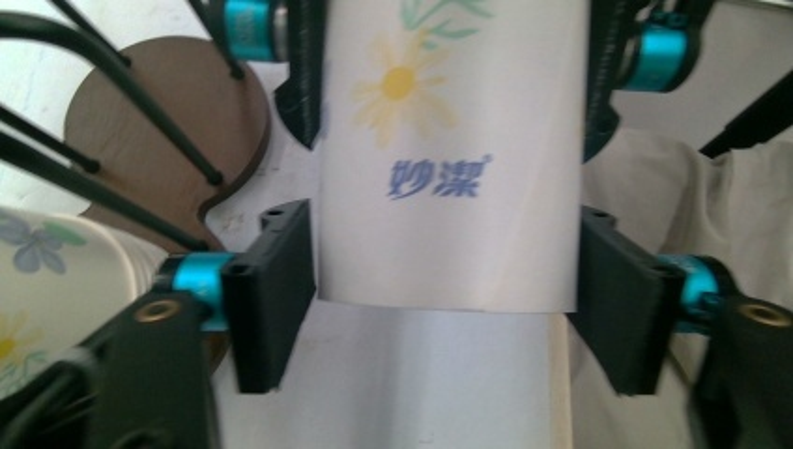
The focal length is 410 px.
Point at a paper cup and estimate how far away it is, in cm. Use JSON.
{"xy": [453, 130], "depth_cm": 5.8}
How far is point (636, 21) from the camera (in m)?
0.085
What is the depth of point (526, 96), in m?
0.060
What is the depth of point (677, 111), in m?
1.004
